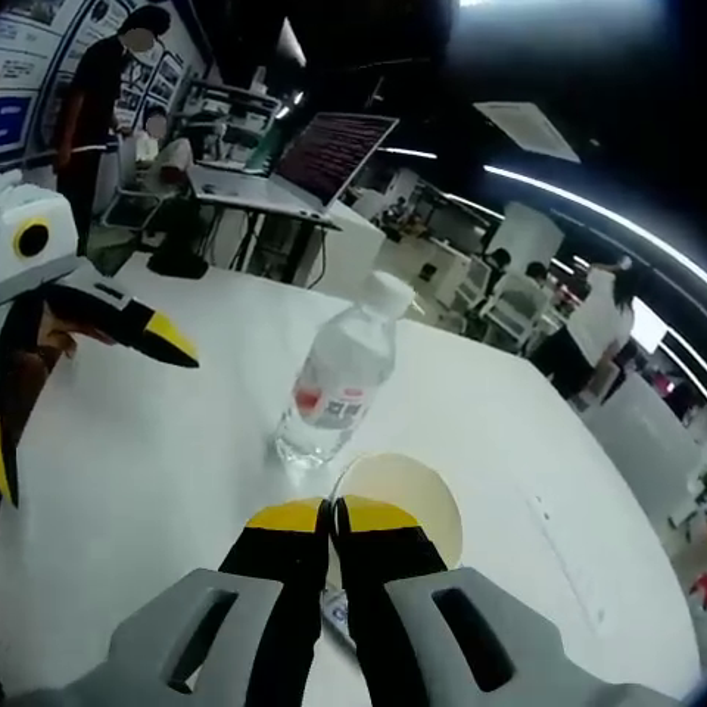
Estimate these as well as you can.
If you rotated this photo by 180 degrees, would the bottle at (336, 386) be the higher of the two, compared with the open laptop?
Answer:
Yes
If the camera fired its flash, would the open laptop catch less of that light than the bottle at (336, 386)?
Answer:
Yes
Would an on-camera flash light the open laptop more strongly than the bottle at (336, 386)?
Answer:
No
